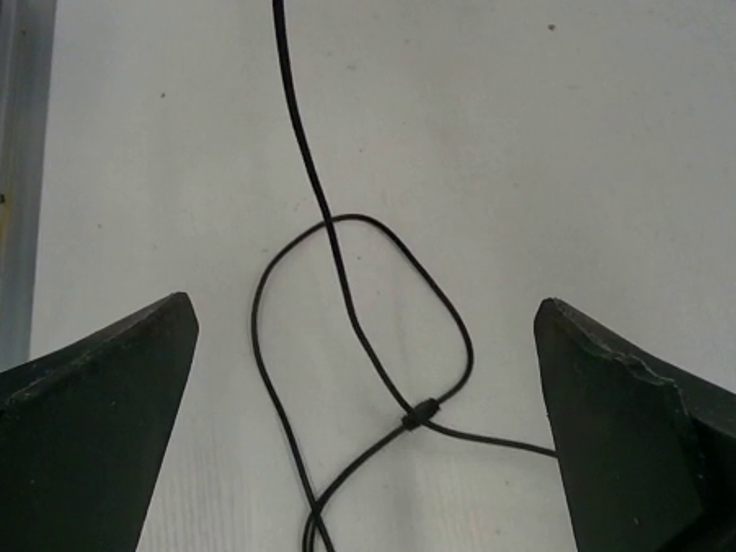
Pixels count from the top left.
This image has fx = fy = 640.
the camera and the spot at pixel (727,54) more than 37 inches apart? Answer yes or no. No
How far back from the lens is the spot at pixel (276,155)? 16.0 inches
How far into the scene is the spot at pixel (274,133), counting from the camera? 16.2 inches
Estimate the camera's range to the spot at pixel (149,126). 16.3 inches
